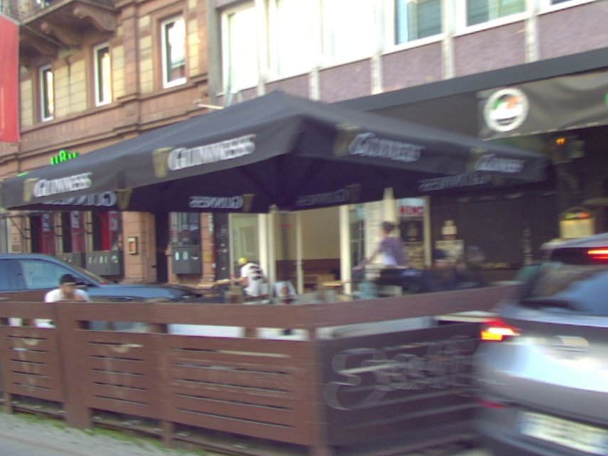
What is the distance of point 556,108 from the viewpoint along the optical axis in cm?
862

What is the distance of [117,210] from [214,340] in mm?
3447

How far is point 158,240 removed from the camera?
1830 cm

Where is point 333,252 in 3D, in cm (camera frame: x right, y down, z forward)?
(77, 63, 1849)

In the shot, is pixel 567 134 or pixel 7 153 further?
pixel 7 153

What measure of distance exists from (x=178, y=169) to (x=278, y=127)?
3.53 ft

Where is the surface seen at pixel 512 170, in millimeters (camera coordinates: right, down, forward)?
(2103, -557, 7213)

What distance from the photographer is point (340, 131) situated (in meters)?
4.92

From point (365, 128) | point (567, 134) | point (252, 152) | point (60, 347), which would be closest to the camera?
point (252, 152)

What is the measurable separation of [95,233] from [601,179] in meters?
13.5

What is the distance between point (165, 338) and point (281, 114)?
6.55ft

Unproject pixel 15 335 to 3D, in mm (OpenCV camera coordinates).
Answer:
(-2903, 1058, 7158)

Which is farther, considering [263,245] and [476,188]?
[263,245]

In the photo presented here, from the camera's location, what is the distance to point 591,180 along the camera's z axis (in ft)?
34.8

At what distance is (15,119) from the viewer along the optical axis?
19132 mm

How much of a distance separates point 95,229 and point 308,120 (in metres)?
15.9

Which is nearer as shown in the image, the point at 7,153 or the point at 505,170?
the point at 505,170

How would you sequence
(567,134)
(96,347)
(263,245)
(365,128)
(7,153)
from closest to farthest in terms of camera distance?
(365,128) < (96,347) < (567,134) < (263,245) < (7,153)

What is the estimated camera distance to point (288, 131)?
180 inches

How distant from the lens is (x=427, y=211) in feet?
45.3

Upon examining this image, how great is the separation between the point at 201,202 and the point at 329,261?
944cm

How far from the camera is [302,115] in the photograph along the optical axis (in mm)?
4622

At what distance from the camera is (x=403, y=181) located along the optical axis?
28.7ft
